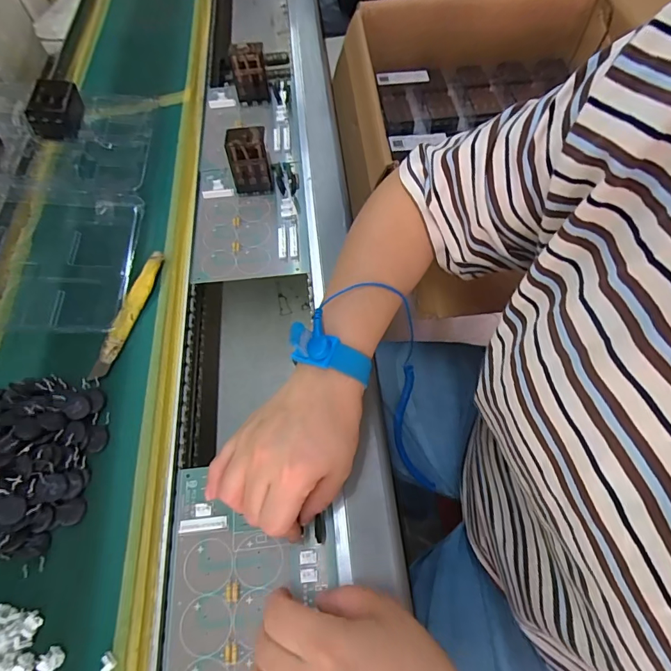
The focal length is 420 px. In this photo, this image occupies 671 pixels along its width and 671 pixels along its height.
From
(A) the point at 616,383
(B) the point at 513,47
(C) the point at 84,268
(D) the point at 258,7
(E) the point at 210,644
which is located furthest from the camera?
(D) the point at 258,7

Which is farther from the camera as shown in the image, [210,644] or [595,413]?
[210,644]

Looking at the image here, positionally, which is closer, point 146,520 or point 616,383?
point 616,383

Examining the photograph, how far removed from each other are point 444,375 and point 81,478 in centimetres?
39.1

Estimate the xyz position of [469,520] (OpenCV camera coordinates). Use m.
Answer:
(0.133, 0.183, 0.417)

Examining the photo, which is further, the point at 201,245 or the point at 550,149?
the point at 201,245

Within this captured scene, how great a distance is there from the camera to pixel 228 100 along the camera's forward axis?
556 mm

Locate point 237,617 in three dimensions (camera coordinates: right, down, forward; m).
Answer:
(-0.069, 0.197, 0.293)

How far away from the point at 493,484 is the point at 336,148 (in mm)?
400

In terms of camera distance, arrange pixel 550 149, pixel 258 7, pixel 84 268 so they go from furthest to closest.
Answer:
pixel 258 7 → pixel 84 268 → pixel 550 149

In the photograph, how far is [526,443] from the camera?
0.258 m

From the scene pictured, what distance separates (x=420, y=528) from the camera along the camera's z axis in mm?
713

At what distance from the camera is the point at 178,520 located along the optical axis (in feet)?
1.071

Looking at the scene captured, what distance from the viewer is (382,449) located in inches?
13.34

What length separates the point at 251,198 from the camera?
0.479 metres

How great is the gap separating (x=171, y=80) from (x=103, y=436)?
0.712 metres

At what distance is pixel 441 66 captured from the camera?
707 millimetres

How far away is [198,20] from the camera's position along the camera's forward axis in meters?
0.664

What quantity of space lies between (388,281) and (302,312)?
221 millimetres

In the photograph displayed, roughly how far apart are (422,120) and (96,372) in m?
0.583

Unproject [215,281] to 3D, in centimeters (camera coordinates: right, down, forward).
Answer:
(-12.4, -5.6, 43.6)

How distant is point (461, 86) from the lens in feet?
2.255

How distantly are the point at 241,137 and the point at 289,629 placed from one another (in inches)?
17.14
